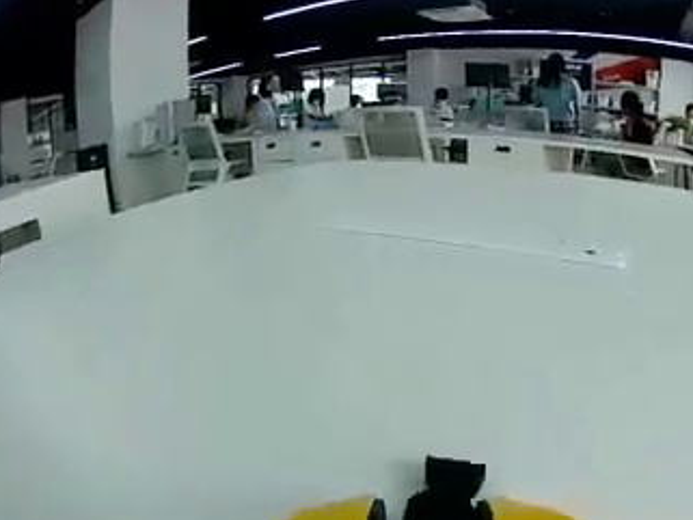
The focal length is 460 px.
camera depth of the surface at (400, 74) (metres): 5.2
relative depth the surface at (229, 74) wrt the surface at (668, 59) (metres): 1.8
farther target (the surface at (85, 467), the surface at (417, 91)): surface at (417, 91)
deeper object, the surface at (44, 311) vs the surface at (206, 78): surface at (206, 78)
real distance the surface at (668, 59) to the surface at (206, 78) (metres): 5.8
